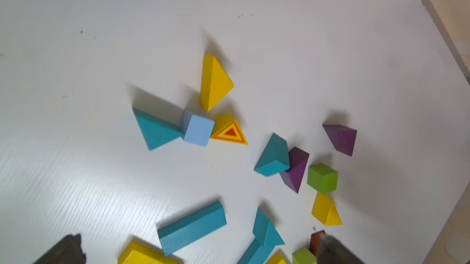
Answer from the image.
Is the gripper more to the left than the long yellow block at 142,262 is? no
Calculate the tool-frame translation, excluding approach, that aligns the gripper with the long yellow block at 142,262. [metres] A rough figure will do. 0.07 left and 0.20 down
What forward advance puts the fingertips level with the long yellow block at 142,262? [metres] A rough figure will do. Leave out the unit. 0.12
